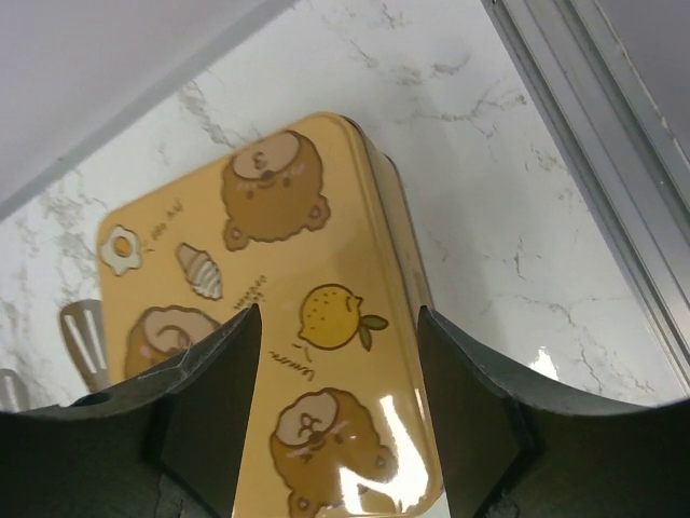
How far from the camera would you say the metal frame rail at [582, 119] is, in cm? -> 22.1 centimetres.
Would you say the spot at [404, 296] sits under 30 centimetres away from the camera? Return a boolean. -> True
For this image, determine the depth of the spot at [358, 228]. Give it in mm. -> 192 millimetres.
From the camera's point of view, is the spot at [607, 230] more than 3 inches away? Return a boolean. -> True
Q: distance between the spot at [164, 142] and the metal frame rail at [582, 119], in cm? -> 27.7 centimetres.
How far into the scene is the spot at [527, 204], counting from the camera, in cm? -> 22.3 centimetres.
